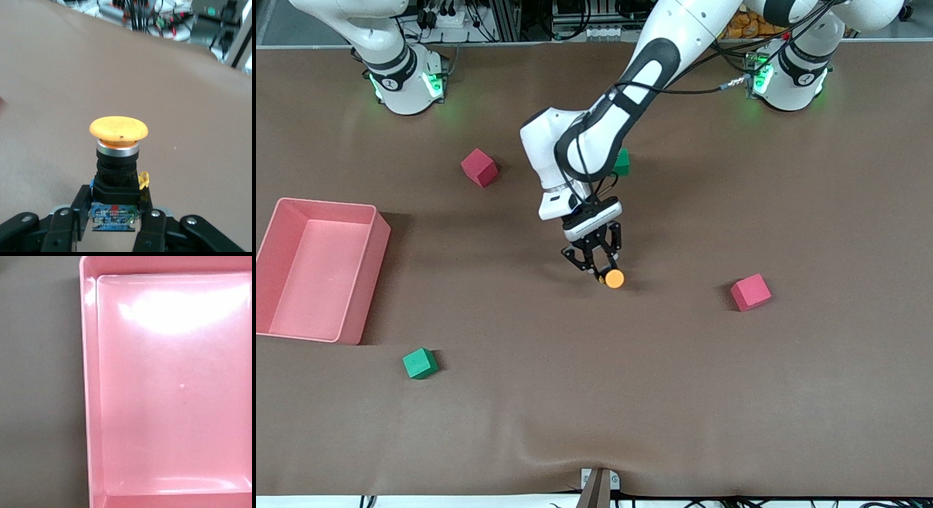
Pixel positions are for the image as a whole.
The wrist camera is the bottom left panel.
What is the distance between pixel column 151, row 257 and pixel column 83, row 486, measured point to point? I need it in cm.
approximately 31.6 centimetres
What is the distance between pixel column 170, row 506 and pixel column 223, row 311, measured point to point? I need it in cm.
approximately 26.5 centimetres
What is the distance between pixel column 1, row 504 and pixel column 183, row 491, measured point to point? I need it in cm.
approximately 25.9 centimetres
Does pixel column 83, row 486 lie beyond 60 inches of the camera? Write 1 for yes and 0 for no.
0
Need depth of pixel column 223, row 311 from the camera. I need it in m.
approximately 0.616 metres
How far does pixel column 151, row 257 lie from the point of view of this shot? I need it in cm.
approximately 53.3 centimetres
